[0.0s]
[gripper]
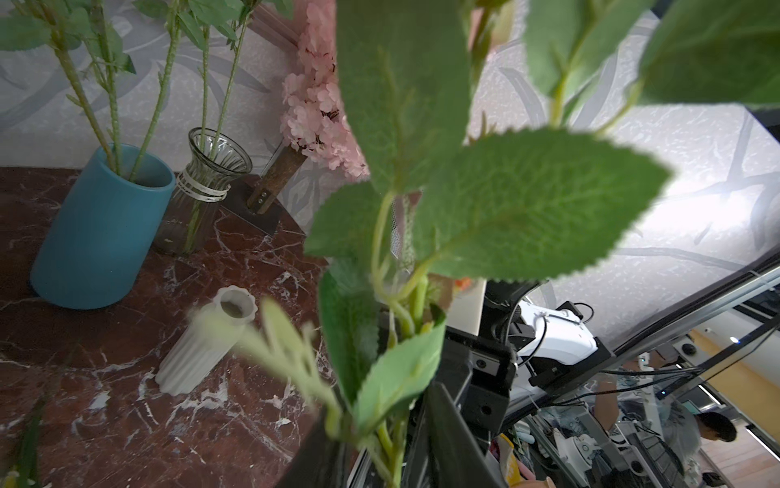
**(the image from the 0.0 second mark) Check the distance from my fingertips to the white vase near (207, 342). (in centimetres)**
33.1 centimeters

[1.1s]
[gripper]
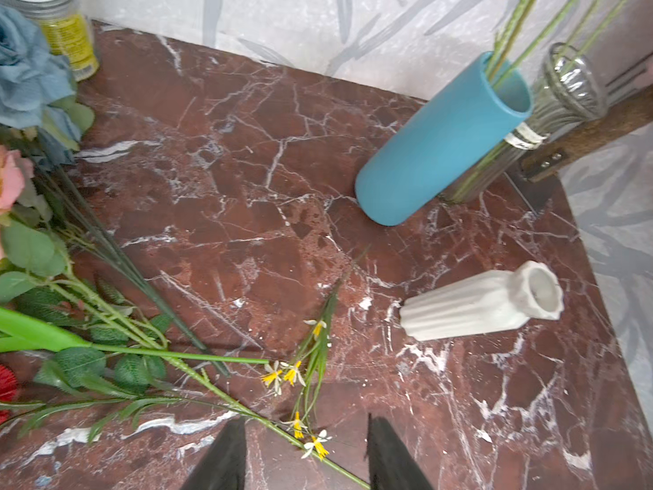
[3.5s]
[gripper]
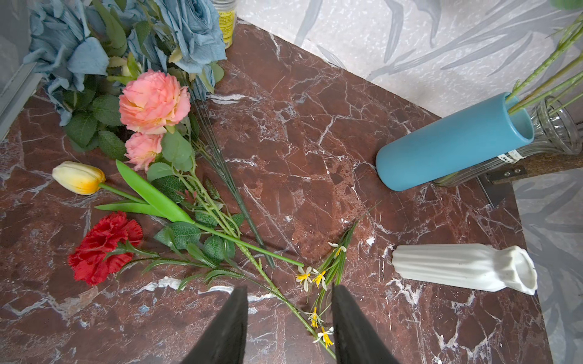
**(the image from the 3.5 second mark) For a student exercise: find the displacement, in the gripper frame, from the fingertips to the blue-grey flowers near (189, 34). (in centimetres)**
left: 10.7 centimeters, up: 12.1 centimeters and forward: 19.6 centimeters

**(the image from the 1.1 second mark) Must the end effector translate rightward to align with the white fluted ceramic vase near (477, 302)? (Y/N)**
Y

